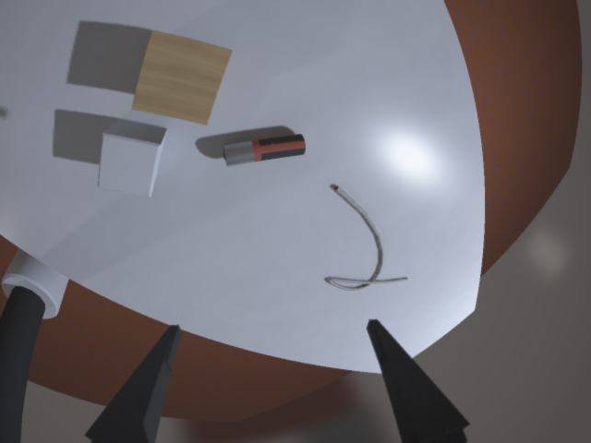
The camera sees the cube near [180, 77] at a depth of 11.8 cm.
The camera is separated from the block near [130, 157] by 13.9 cm.
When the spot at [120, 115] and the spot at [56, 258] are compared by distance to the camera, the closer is the spot at [120, 115].
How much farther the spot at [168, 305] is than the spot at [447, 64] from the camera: 7.6 cm.
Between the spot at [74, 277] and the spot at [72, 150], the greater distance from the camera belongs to the spot at [74, 277].
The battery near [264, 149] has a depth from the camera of 19.5 cm.
